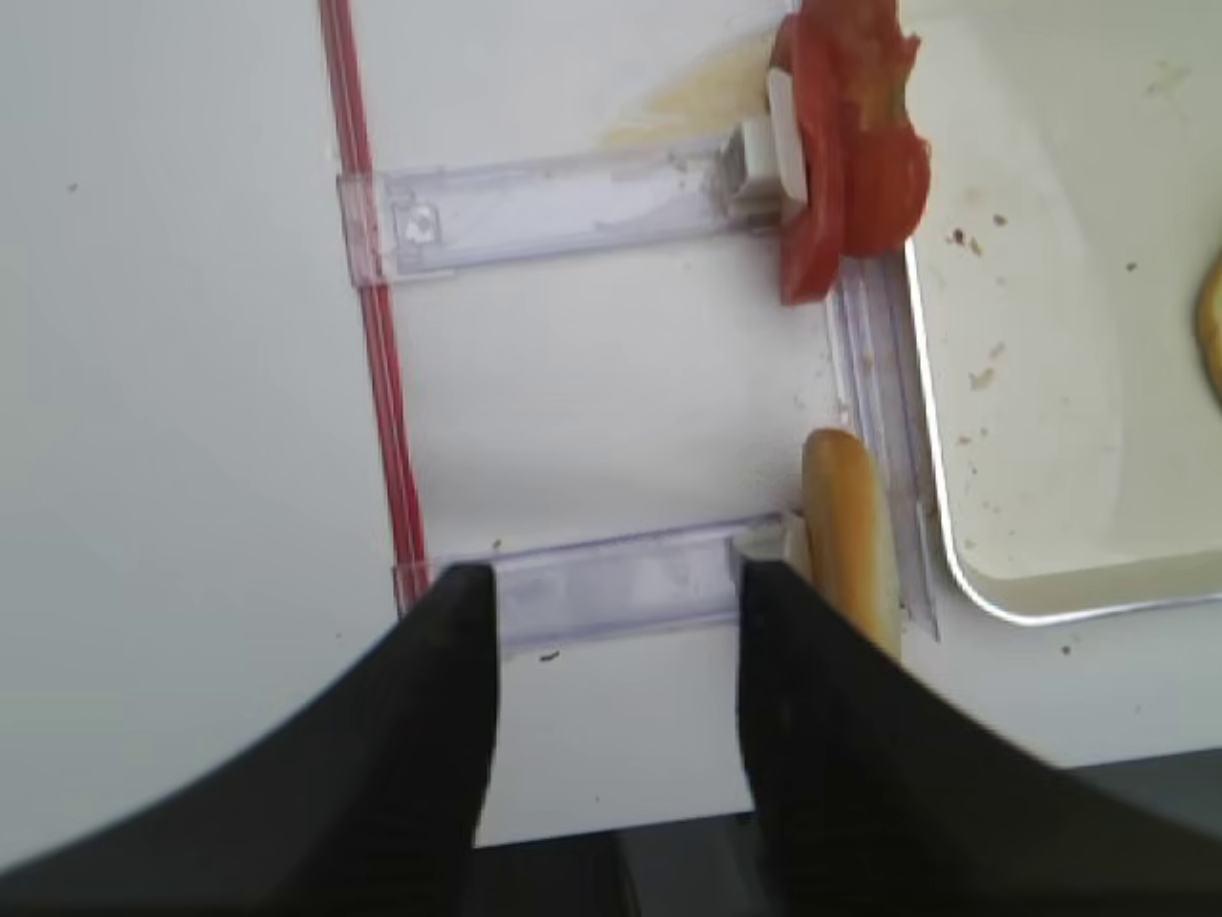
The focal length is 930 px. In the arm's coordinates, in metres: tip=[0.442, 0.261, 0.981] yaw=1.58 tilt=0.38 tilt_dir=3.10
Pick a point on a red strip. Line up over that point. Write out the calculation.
Red strip: at (401, 511)
Spot straight below the gripper: (599, 496)
Gap right in the image ≈ -0.071 m
Gap up in the image ≈ -0.004 m
Image right, in the arm's axes = (cos(yaw), sin(yaw)) = (cos(1.58), sin(1.58)) = (-0.009, 1.000)
Image up, in the arm's axes = (-sin(yaw), cos(yaw)) = (-1.000, -0.009)
Move = gap right × image right + gap up × image up = -0.071 × (-0.009, 1.000) + (-0.004) × (-1.000, -0.009) = (0.005, -0.071) m
Target = tip + move = (0.442, 0.261) + (0.005, -0.071) = (0.447, 0.190) m
Length of the move = √(0.005² + (-0.071)²) = 0.071 m
Lined up to begin with (within 0.02 m)? 0.071 ≥ 0.02, so no
